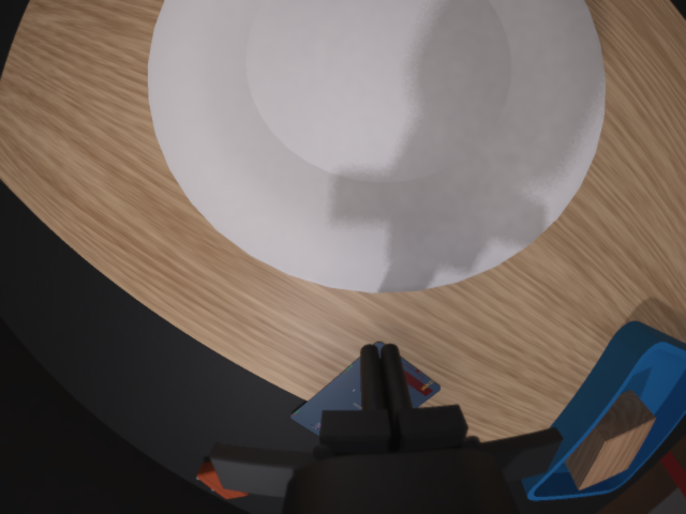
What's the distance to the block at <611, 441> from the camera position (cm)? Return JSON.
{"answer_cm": 13.8}
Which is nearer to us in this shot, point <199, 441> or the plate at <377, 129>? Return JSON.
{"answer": "plate at <377, 129>"}
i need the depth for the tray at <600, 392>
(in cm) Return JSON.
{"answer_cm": 15.2}
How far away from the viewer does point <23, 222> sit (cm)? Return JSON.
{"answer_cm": 17.4}
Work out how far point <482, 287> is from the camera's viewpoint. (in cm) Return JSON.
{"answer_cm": 15.7}
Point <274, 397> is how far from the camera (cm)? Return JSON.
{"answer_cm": 19.3}
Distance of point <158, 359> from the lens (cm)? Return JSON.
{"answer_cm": 19.4}
